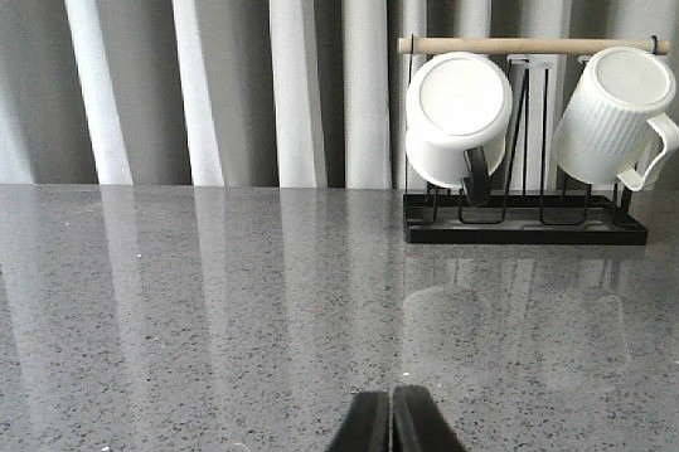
Input: Measured from the black rack at pixel (437, 214), is the cup up or down in the camera frame?
Output: up
Input: In the robot's view, is the cup narrower than 20 cm?
Output: yes
Input: Toward which side of the frame must the black rack at pixel (437, 214) be moved to get to the cup? Say left or right.
Output: right
